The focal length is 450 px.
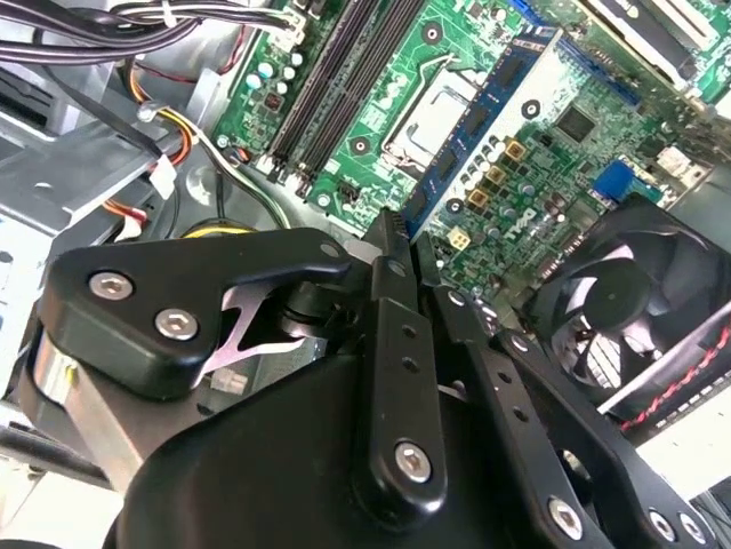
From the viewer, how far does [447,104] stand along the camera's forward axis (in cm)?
26.6

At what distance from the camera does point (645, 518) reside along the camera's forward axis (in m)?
0.079

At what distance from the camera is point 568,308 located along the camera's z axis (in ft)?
0.843

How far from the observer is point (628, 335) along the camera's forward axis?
8.31 inches

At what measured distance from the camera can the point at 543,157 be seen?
288 millimetres

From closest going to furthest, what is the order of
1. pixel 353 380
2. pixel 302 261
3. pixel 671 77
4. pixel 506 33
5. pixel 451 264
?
pixel 353 380
pixel 302 261
pixel 671 77
pixel 506 33
pixel 451 264

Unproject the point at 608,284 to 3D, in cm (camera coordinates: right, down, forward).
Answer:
(12.6, 0.7, 23.1)

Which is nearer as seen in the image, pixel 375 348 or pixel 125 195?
pixel 375 348

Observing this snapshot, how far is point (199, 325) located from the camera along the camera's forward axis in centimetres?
7.6

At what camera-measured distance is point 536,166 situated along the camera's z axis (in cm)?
29.1

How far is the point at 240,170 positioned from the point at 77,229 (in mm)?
102

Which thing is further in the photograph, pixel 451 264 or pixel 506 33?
pixel 451 264

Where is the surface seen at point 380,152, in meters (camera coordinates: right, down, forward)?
(0.011, -0.074, 0.285)

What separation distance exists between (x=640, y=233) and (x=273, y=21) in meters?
0.212

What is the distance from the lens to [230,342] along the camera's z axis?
0.097m

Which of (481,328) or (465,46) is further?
(465,46)

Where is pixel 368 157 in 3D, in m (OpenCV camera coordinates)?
(0.003, -0.072, 0.286)

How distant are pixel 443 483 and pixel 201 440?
35 mm

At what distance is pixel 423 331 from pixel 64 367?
2.64 inches

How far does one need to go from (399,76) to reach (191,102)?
0.126 m

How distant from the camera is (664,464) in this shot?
0.197m

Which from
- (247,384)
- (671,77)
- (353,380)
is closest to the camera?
(353,380)

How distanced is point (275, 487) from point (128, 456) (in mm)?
23
